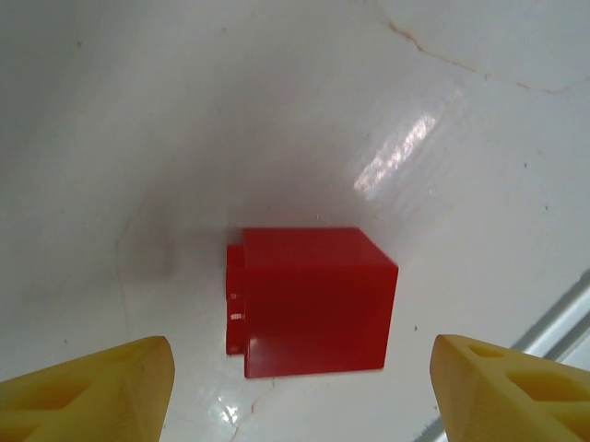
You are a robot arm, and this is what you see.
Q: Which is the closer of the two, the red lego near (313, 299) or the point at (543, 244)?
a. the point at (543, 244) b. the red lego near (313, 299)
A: b
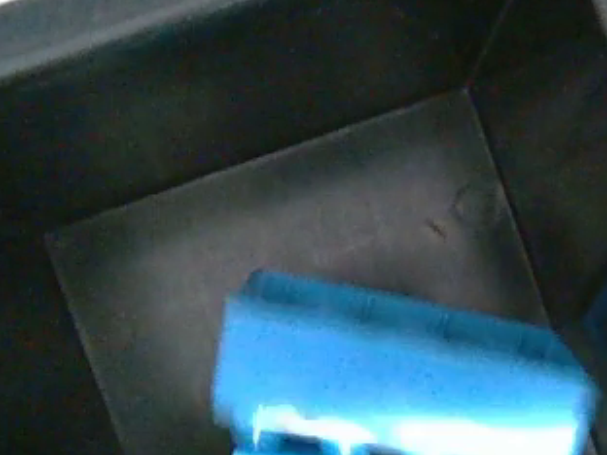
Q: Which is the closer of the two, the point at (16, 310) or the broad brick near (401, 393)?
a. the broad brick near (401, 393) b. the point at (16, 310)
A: a
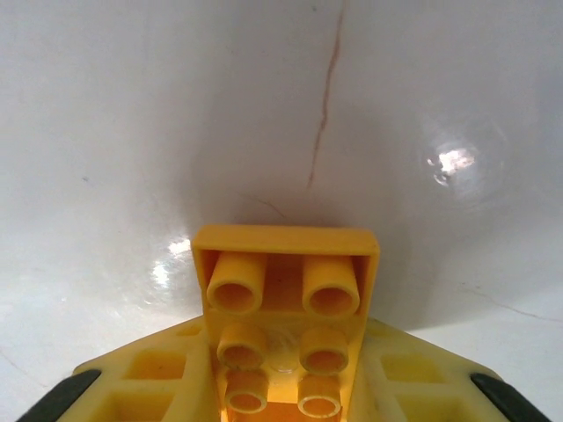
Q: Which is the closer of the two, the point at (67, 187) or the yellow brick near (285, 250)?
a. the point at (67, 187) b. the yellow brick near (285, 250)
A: b
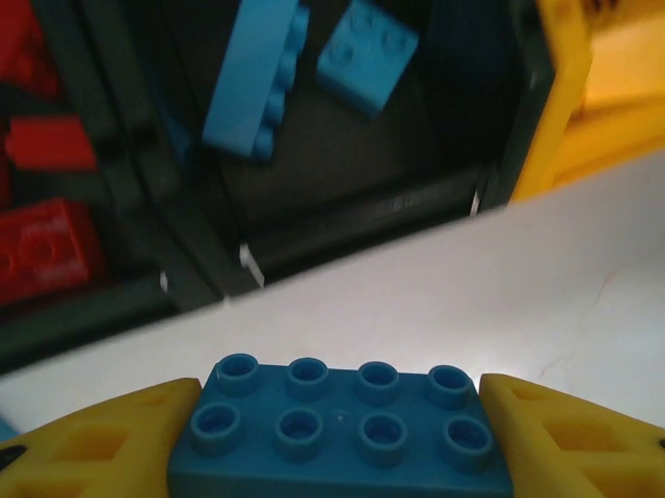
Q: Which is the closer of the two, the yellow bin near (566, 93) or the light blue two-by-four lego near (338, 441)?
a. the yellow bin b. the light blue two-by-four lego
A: b
